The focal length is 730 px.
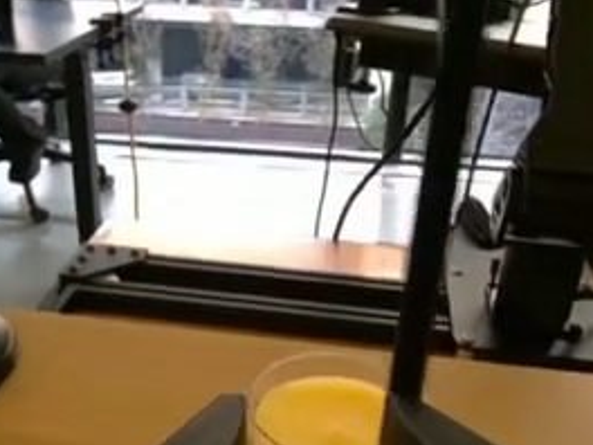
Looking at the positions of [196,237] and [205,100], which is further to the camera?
[205,100]

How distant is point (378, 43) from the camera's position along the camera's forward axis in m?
1.006

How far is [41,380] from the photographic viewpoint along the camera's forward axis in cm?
26.4

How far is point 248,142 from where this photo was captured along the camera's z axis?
3.310 m

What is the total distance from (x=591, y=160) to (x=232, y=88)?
9.545 feet

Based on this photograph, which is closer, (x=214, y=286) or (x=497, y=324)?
(x=497, y=324)

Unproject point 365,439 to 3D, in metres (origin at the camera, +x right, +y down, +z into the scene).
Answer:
(0.018, 0.059, 0.194)

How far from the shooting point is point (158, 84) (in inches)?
131.01

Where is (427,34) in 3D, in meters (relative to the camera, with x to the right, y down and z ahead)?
(0.163, -0.233, 0.958)

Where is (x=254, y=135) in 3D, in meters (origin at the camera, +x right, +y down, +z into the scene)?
(-0.194, -0.381, 3.322)

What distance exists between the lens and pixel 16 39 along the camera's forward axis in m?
1.793

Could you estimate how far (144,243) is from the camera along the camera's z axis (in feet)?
2.199

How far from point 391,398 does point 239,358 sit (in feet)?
0.624

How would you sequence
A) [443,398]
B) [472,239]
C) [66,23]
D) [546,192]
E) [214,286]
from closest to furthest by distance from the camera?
[443,398] < [546,192] < [214,286] < [472,239] < [66,23]

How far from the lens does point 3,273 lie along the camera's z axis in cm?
228.9

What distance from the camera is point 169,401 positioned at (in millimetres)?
259

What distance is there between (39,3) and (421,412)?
243.4 cm

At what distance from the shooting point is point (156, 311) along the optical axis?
1.887 ft

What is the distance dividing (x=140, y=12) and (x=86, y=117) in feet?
4.071

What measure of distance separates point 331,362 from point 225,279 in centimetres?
33.9

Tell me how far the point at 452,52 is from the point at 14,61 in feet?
5.781

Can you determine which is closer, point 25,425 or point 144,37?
point 25,425

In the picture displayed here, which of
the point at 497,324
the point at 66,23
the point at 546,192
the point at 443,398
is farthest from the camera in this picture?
the point at 66,23
